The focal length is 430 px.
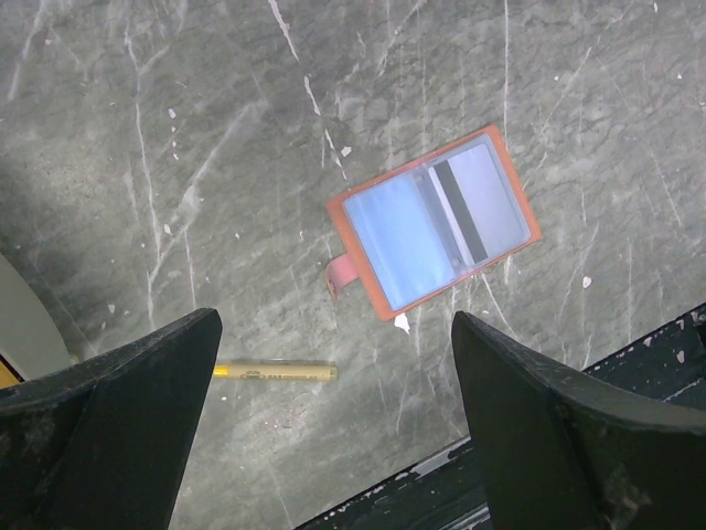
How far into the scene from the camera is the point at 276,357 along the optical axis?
1.076 ft

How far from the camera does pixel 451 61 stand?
35.4cm

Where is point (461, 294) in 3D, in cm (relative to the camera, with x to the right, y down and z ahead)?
(9.1, 2.2, 36.1)

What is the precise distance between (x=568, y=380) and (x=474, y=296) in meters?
0.28

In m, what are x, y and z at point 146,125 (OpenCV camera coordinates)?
(-0.146, -0.101, 0.304)

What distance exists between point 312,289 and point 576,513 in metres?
0.27

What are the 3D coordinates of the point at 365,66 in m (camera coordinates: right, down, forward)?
(0.011, -0.158, 0.338)

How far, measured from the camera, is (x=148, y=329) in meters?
0.31

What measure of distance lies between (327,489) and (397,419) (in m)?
0.08

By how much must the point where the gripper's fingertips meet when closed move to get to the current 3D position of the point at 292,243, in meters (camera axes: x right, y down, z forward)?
(-0.046, -0.037, 0.179)

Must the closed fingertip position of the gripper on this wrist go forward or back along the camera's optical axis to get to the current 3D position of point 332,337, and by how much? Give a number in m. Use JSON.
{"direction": "forward", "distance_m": 0.188}

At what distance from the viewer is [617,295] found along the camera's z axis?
1.292 ft

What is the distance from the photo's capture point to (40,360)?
8.91 inches

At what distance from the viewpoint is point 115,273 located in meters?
0.30

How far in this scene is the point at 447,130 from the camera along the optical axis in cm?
35.4

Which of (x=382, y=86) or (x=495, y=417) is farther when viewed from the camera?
(x=382, y=86)

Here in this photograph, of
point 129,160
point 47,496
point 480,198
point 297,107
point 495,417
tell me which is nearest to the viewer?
point 47,496

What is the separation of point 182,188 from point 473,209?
8.83 inches

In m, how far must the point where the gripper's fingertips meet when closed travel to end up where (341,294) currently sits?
0.19

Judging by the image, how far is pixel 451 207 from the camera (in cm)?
34.5

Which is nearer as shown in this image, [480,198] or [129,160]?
[129,160]

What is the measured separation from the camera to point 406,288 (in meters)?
0.34

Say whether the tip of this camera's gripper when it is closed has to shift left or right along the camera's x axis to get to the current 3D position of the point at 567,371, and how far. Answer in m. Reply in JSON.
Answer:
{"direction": "right", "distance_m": 0.045}

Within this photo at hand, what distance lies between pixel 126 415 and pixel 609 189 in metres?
0.42

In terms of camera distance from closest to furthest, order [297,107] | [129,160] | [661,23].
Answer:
[129,160]
[297,107]
[661,23]

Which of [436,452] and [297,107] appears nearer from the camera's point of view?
[297,107]

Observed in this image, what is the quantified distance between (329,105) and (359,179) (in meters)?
0.06
